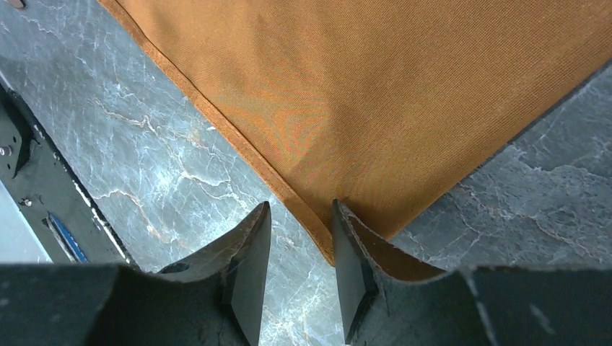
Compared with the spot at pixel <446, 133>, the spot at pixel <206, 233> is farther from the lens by 3 inches.
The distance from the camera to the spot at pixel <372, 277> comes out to 3 inches.
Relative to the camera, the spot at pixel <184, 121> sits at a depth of 8 inches.
